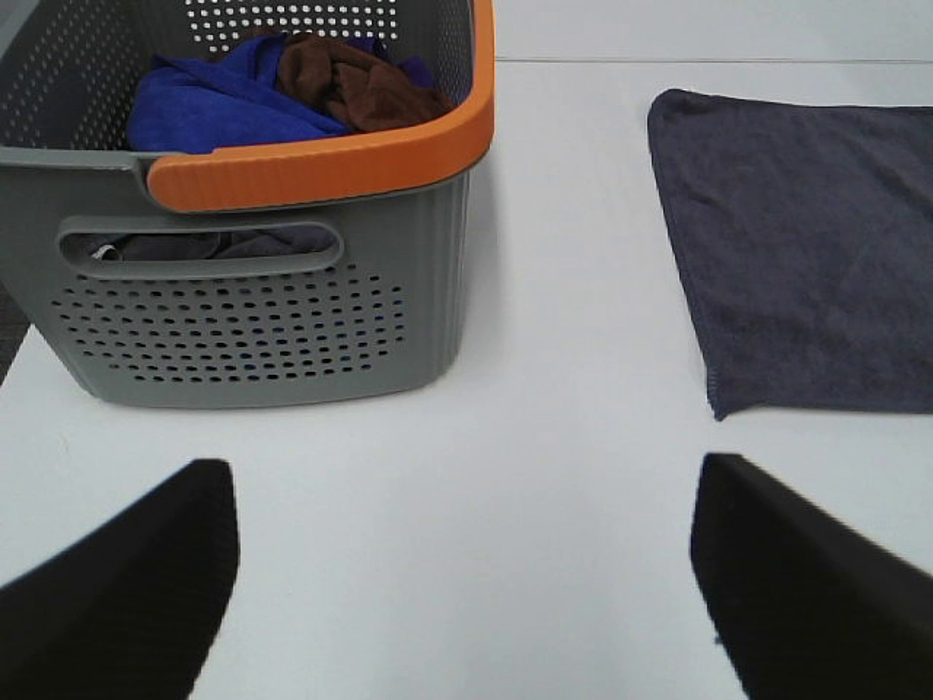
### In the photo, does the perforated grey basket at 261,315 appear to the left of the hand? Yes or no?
Yes

